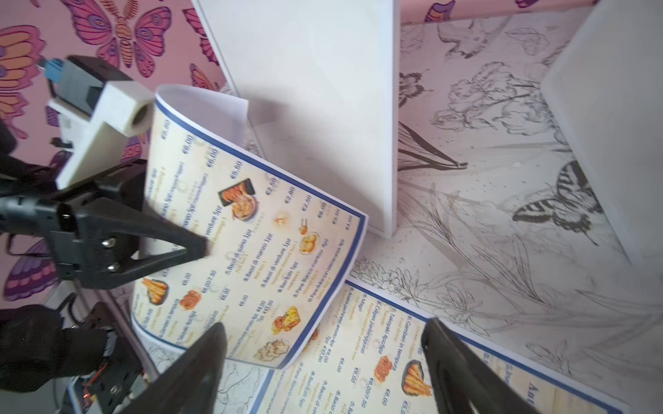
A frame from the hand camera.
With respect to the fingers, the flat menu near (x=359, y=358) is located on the right.
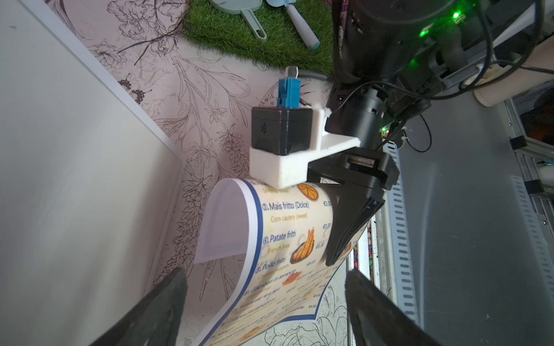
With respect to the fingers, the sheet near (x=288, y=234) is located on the right.
